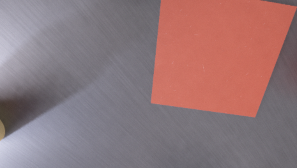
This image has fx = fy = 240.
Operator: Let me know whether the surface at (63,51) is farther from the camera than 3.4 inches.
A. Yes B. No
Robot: A
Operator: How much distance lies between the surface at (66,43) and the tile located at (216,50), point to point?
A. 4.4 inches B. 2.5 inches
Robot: A
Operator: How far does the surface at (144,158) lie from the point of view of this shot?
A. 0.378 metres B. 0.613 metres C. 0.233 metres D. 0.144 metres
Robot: C
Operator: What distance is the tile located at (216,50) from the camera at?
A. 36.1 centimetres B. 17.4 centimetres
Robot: B
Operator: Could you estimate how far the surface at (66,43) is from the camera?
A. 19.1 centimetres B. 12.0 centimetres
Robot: A
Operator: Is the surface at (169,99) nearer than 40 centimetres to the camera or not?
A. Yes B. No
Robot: A
